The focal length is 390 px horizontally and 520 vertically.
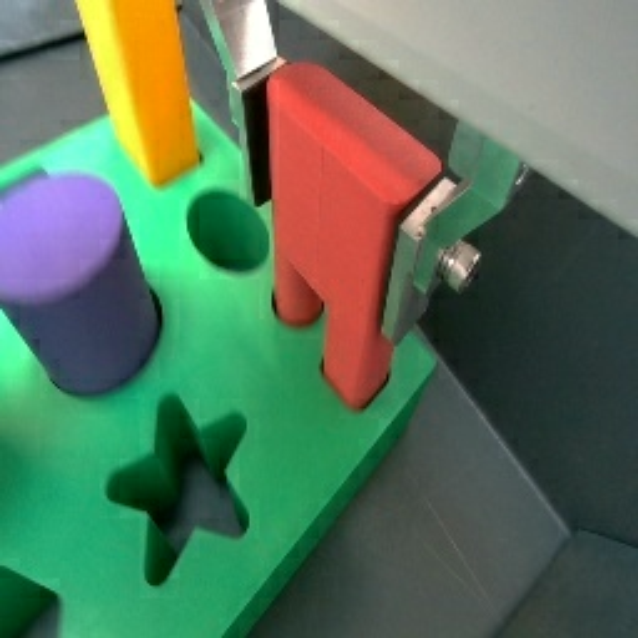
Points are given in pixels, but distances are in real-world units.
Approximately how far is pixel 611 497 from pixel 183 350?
8.24 inches

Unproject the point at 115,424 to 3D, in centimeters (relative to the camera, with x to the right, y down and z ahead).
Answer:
(-8.1, 3.3, 16.1)

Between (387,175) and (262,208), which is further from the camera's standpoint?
(262,208)

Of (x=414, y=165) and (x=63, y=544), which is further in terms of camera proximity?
(x=63, y=544)

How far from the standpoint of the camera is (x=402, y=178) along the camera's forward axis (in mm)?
110

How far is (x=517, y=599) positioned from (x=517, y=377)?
0.083m

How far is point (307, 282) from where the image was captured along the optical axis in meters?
0.159

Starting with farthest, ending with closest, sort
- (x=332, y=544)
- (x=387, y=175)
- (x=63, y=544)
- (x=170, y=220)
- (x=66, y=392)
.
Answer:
(x=170, y=220) → (x=332, y=544) → (x=66, y=392) → (x=63, y=544) → (x=387, y=175)

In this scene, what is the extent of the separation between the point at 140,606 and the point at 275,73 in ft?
0.477

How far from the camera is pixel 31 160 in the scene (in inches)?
9.02

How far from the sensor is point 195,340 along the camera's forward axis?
181 mm

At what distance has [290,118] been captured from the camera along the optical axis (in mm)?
127

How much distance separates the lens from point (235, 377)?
17.4 cm

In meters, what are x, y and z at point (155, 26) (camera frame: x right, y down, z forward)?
(-0.074, -0.104, 0.183)

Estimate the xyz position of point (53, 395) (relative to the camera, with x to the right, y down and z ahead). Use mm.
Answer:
(-110, 24, 165)

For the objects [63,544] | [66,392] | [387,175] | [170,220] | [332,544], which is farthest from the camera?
[170,220]

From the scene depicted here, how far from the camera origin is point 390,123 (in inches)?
4.90

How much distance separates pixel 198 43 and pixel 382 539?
388 millimetres

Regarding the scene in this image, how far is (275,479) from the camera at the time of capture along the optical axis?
0.508 ft

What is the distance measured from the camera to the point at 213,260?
0.850 ft

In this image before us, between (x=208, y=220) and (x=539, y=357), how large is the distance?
0.195 m

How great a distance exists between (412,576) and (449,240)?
13.9 cm

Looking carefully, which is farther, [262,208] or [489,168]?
[262,208]
